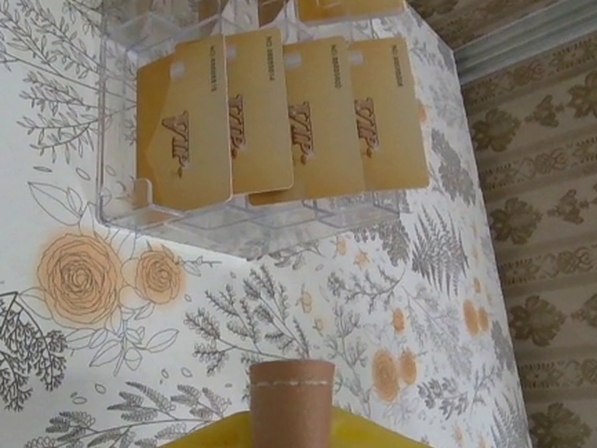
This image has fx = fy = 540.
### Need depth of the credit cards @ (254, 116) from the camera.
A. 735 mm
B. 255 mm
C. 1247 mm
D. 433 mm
B

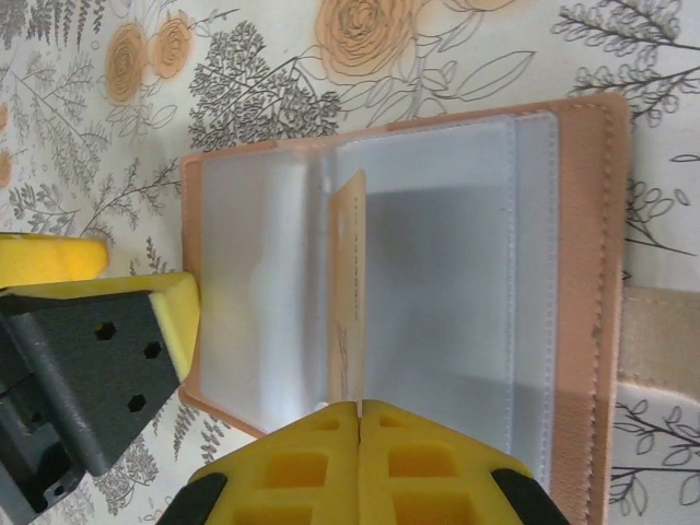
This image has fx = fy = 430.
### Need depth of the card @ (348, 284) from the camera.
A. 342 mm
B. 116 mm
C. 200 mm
B

